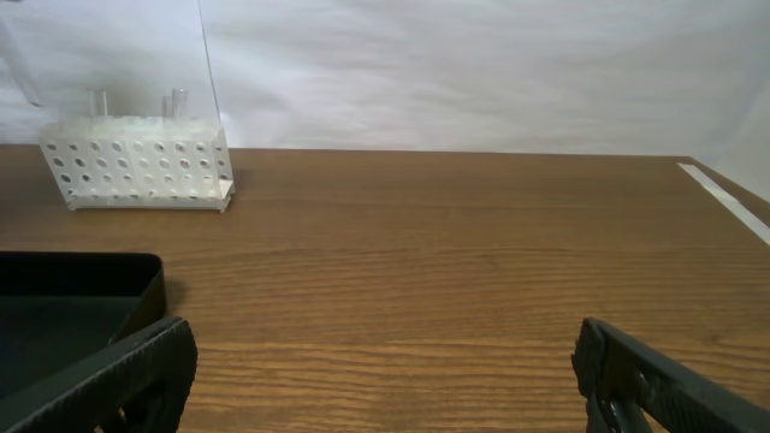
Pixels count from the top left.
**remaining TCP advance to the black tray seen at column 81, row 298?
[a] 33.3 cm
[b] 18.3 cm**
[b]

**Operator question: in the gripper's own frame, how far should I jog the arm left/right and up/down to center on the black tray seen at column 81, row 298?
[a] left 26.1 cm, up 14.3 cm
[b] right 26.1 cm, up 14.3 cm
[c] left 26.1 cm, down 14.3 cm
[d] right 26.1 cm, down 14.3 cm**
[c]

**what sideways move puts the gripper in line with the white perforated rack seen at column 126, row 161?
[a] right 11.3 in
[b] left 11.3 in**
[b]

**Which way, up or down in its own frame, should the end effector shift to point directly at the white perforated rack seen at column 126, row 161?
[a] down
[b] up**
[a]

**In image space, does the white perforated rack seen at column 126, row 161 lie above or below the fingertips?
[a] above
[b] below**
[a]

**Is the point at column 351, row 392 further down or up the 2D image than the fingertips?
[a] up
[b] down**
[b]

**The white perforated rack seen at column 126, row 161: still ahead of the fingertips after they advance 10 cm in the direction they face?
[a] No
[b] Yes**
[b]

